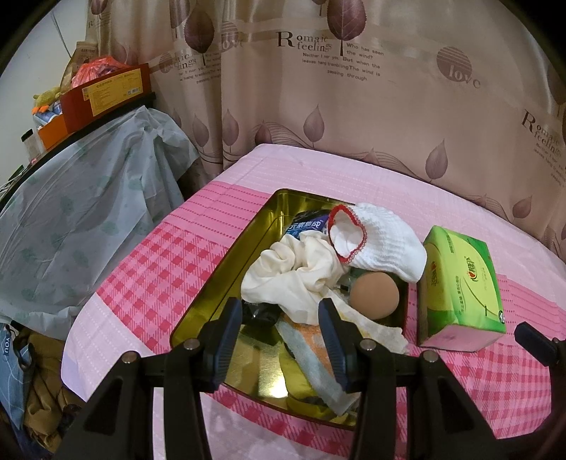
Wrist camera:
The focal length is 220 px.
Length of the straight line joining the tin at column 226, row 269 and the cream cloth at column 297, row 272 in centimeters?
8.6
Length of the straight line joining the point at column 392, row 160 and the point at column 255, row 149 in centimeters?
33.3
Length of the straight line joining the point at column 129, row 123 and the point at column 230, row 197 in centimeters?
51.0
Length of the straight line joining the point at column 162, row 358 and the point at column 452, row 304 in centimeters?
21.6
